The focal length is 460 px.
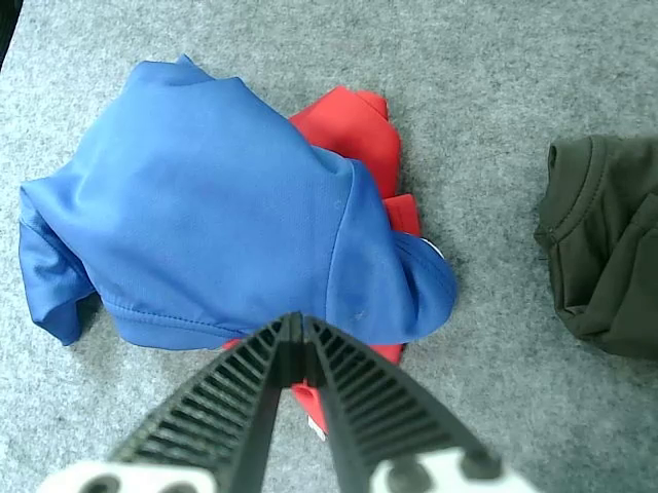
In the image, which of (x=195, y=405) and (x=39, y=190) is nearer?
(x=195, y=405)

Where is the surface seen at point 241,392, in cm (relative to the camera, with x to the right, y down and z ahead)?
(-1.8, 3.0, 9.6)

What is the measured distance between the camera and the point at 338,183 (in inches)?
9.07

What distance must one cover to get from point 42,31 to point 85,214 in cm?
25.8

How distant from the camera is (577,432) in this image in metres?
0.257

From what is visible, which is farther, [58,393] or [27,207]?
[58,393]

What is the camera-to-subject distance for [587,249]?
252 millimetres

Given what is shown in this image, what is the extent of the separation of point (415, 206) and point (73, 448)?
0.295 meters

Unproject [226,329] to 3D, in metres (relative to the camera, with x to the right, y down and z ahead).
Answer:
(-0.059, 0.048, 0.271)

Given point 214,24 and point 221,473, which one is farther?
point 214,24

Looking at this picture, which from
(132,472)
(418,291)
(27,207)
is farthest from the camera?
(27,207)

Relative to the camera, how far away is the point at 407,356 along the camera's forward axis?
11.25 inches

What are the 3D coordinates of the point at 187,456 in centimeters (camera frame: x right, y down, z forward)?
(-2.4, 3.6, 8.0)

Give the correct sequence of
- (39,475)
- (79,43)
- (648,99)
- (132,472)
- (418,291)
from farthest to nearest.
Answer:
(79,43) → (39,475) → (648,99) → (418,291) → (132,472)

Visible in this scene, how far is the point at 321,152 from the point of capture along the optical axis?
243mm

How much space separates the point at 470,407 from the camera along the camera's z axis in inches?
10.72

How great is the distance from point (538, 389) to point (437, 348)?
59 millimetres

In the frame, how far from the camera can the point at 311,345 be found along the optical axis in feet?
0.390

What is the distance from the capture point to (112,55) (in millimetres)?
389

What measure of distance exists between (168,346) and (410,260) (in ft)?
0.496

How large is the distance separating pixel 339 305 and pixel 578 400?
144mm

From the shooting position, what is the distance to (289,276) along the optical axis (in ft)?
0.791

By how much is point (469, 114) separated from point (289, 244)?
0.508 feet
